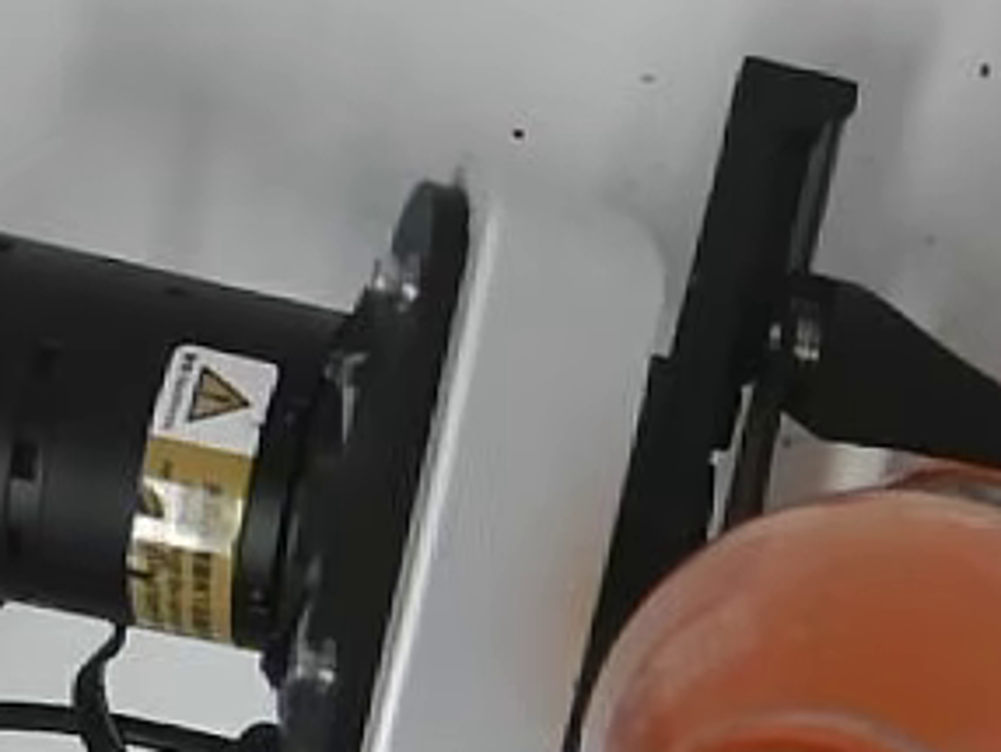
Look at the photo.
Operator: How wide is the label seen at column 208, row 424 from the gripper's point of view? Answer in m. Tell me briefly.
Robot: Measured across, the label seen at column 208, row 424 comes to 0.014 metres.
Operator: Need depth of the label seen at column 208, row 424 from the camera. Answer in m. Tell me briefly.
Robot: The range from the camera to the label seen at column 208, row 424 is 0.242 metres.
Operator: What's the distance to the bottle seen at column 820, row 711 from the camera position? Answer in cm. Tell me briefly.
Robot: The bottle seen at column 820, row 711 sits 12.4 centimetres from the camera.
